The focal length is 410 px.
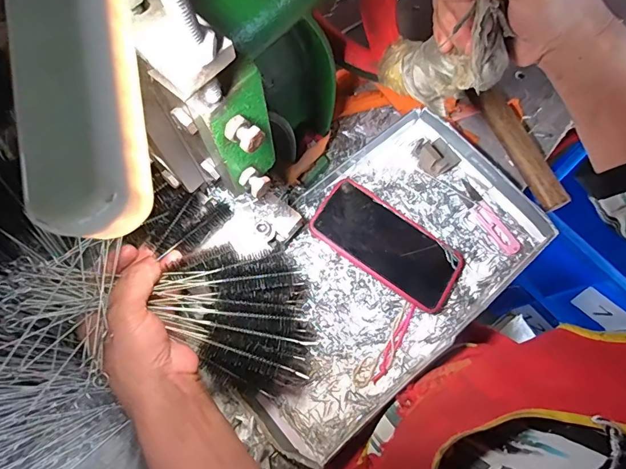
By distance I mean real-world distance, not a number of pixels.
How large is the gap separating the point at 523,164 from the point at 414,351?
0.250 meters

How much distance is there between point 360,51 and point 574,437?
13.49 inches

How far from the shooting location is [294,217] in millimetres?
390

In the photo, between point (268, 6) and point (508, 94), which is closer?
point (268, 6)

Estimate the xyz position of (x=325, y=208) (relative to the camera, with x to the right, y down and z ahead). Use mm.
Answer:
(14, -27, 429)

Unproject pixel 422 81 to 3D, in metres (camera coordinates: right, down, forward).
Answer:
(0.089, -0.124, 0.331)

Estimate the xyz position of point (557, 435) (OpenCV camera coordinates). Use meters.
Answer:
(0.150, 0.124, 0.244)

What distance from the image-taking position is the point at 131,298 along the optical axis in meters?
0.291

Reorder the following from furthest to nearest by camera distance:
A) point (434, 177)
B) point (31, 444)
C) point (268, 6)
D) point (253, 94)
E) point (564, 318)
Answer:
point (564, 318), point (434, 177), point (31, 444), point (268, 6), point (253, 94)

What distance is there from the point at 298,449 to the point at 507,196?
349 millimetres

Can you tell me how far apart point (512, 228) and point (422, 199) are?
0.358 ft

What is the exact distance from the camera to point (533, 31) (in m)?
0.245

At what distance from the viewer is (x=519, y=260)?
449 mm

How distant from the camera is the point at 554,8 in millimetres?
230

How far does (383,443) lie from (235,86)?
0.328 metres

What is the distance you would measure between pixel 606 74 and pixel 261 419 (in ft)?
1.246

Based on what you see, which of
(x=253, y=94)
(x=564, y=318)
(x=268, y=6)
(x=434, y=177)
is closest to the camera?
(x=253, y=94)

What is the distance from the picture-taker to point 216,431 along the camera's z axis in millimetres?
296

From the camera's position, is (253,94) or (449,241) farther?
(449,241)

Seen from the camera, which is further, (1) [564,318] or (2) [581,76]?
(1) [564,318]

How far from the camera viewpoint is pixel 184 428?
0.917 feet

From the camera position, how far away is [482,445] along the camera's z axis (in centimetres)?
29.4

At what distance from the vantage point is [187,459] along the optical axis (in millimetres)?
273
